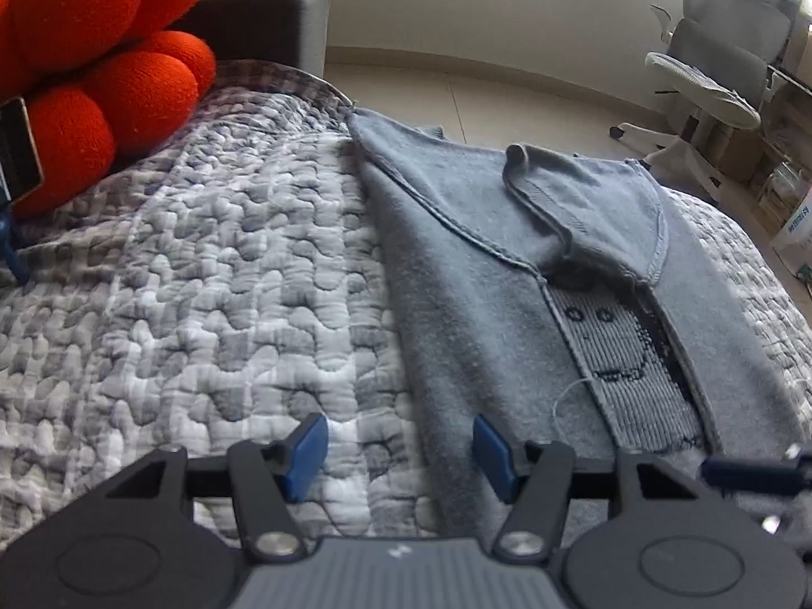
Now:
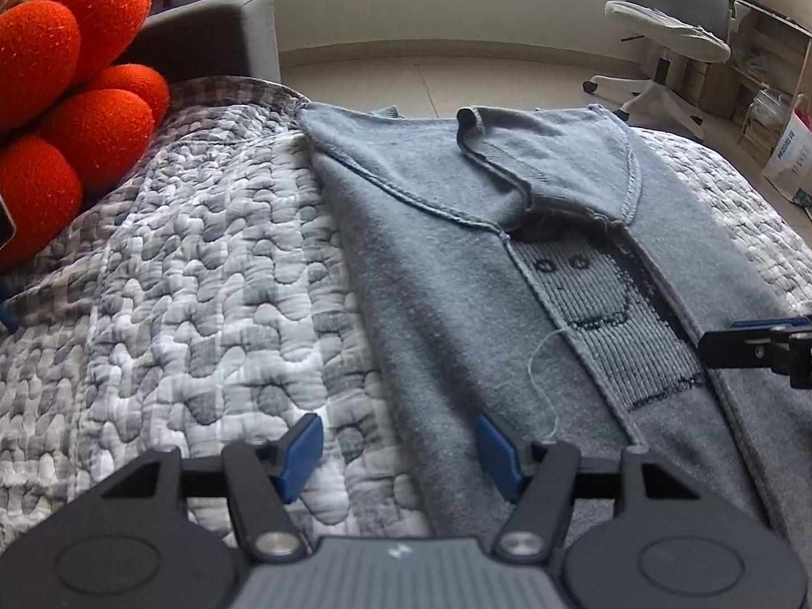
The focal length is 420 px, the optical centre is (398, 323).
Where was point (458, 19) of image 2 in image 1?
[499, 44]
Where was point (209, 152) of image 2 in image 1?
[250, 137]
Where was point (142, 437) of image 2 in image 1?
[160, 423]
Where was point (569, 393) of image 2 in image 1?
[586, 439]
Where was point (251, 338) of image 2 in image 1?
[286, 340]
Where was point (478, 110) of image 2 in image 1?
[526, 148]
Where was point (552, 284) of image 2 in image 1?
[579, 333]
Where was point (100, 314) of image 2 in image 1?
[123, 285]
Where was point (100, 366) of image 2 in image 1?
[119, 340]
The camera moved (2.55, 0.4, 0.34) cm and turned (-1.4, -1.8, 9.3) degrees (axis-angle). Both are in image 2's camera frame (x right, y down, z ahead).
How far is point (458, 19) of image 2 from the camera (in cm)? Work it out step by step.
Match in image 1: (499, 44)
Lens distortion: too large to triangulate
Depth ≈ 159.7 cm
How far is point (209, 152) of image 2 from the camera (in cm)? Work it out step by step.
Match in image 1: (250, 137)
Lens distortion: too large to triangulate
Depth ≈ 35.5 cm
